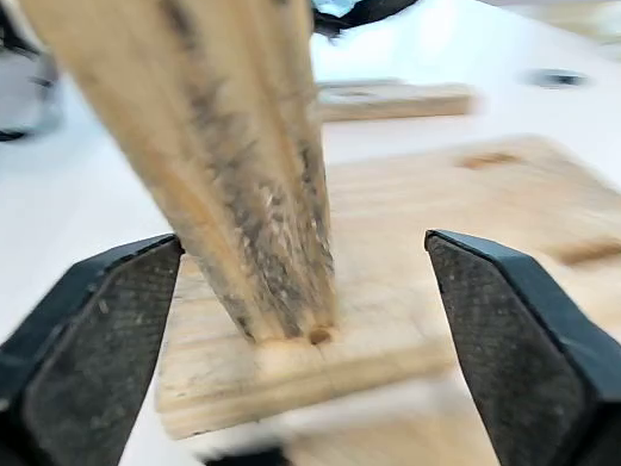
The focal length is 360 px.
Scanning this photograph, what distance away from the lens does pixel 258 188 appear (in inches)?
3.51

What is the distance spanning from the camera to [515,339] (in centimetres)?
6.3

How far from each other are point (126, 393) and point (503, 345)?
0.072m

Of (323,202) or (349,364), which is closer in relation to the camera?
(323,202)

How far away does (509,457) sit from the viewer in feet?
0.217

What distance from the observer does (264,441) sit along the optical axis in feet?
0.428

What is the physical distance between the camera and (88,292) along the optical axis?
6.2 centimetres

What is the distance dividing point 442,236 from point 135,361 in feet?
0.258

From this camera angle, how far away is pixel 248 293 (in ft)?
0.365

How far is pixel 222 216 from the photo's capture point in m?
0.088

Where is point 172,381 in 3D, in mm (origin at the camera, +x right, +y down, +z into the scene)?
(-51, 55, 132)

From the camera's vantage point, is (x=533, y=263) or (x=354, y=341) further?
(x=354, y=341)

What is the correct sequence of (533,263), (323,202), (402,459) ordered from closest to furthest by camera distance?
1. (533,263)
2. (323,202)
3. (402,459)

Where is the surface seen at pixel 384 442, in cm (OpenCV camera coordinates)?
(2.6, 7.5, 13.1)

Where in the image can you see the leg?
[221, 111]

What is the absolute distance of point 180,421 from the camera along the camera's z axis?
0.427ft

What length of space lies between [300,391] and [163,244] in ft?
0.261
